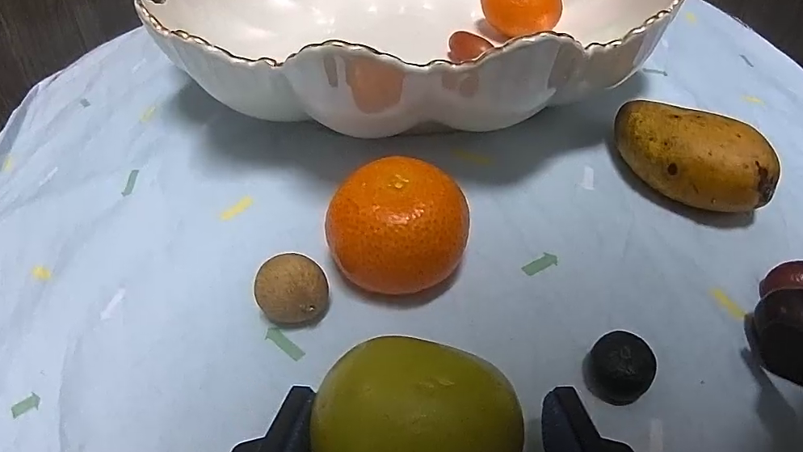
Should I tell someone to clear more table space for the small brown round fruit seen at <291, 287> than for the tangerine seen at <398, 218>?
No
If objects in the photo were listed from top to bottom, which of the green round fruit seen at <417, 426> or the small brown round fruit seen at <291, 287> would come earlier?
The small brown round fruit
Were the wrist camera rolled upside down about its lens axis, would the green round fruit seen at <417, 426> show up to the left or right of the small brown round fruit seen at <291, 287>?
Left
Which would take less wrapping paper to cover completely, the small brown round fruit seen at <291, 287> or the green round fruit seen at <417, 426>?
The small brown round fruit
Were this image turned on its side counterclockwise, would the green round fruit seen at <417, 426> be shown below or above the small brown round fruit seen at <291, 287>?
Above
